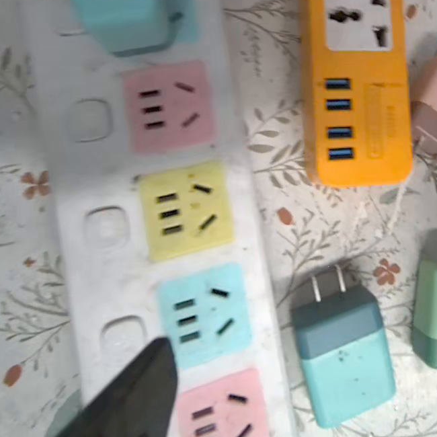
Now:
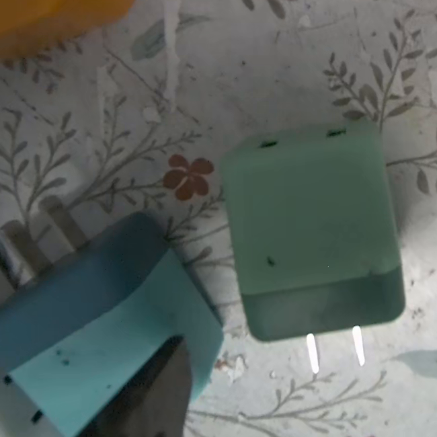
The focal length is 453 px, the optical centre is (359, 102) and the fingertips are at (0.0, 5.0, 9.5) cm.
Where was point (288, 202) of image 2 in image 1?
out of view
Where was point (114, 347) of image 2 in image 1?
[367, 356]
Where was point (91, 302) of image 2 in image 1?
[366, 327]
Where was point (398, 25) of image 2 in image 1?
out of view
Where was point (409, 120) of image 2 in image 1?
out of view
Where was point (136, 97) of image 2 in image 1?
[374, 222]
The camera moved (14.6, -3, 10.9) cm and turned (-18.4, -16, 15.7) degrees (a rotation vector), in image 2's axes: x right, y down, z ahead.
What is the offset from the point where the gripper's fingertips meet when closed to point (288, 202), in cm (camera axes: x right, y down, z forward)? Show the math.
In image 1: out of view, so can't triangulate
Estimated depth ≈ 11.0 cm
Right of the camera = (x − centre x) × depth ÷ focal length = (288 − 359) × 11.0 ÷ 453 = -1.7 cm
Down from the camera = (y − centre y) × depth ÷ focal length = (202 − 102) × 11.0 ÷ 453 = 2.4 cm
Offset = (right, down, depth) − fingertips = (-1.7, 2.4, 11.0) − (0.0, 5.0, 9.5) = (-1.7, -2.6, 1.5) cm
Would closing now pinch that exact spot? no
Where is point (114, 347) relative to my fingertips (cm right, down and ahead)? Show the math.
In image 1: (367, 356)
Lens distortion: small
With the camera's turn undone = (367, 356) rotated by (18.4, 16, -15.7) degrees = (536, 172)
Shift in x = 536 − 114 = 422 px
Pixels from centre = 536 − 359 = 177 px
Depth = (focal length × move right − pixels from centre × move ahead) ÷ shift = (453 × 14.6 − 177 × 10.9) ÷ 422 = (6613.8 − 1929.3) ÷ 422 = 4684.5 ÷ 422 = 11.1 cm
Right of the camera ≈ -6.0 cm
Down from the camera ≈ 5.6 cm
Offset = (right, down, depth) − fingertips = (-6.0, 5.6, 11.1) − (0.0, 5.0, 9.5) = (-6.0, 0.6, 1.6) cm
Would closing now pinch that exact spot? no
